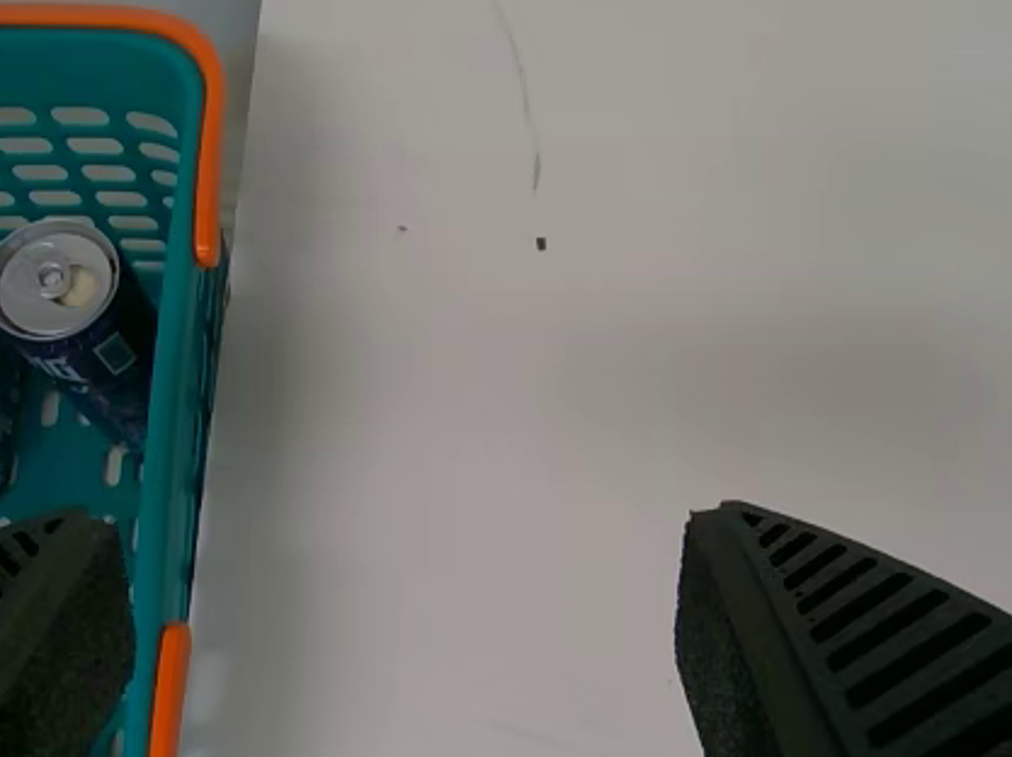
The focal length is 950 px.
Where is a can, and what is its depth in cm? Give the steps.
Pixel: (61, 292)
Opposite edges: (46, 372), (137, 281)
Span in the image = √((137 − 46)² + (372 − 281)²) = 129 px
Real span ≈ 5.1 cm
Depth = focal length × real span / span in the image = 950 × 5.1 / 129 = 37.6 cm
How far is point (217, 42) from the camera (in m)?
0.58
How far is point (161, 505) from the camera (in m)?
0.29
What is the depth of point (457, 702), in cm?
33.2
